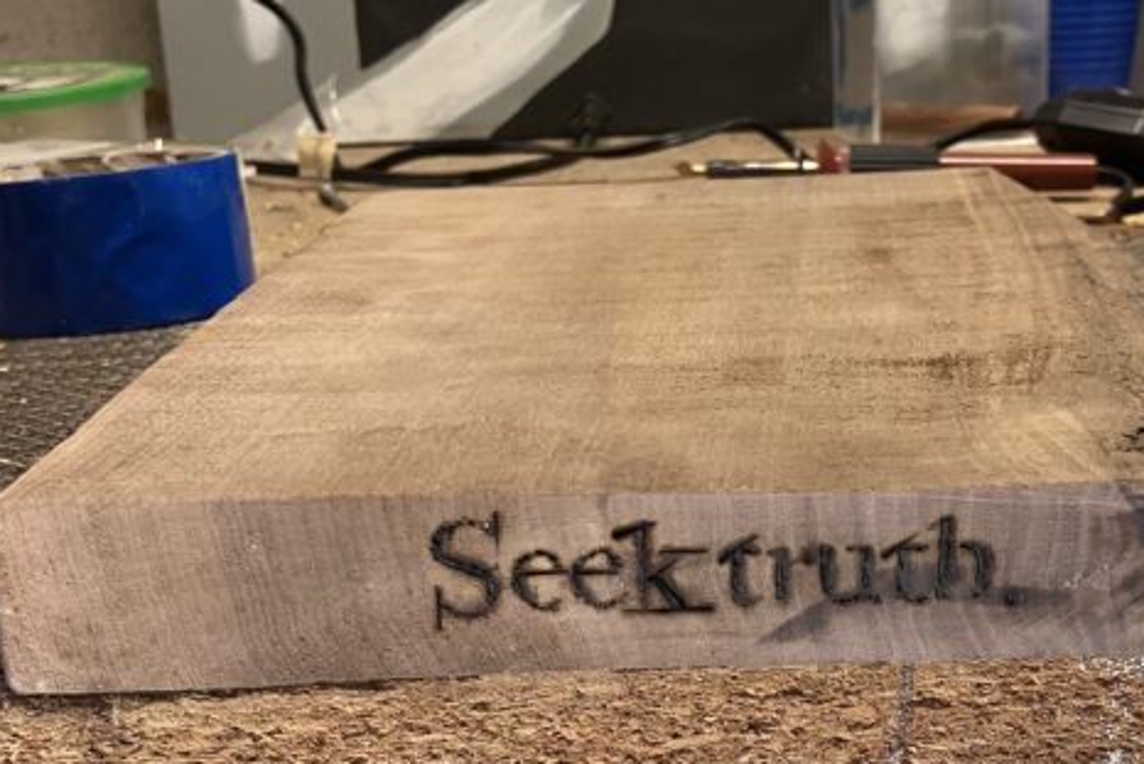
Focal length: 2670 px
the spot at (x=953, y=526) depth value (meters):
0.570
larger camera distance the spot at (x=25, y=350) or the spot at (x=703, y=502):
spot at (x=25, y=350)
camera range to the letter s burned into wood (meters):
0.570
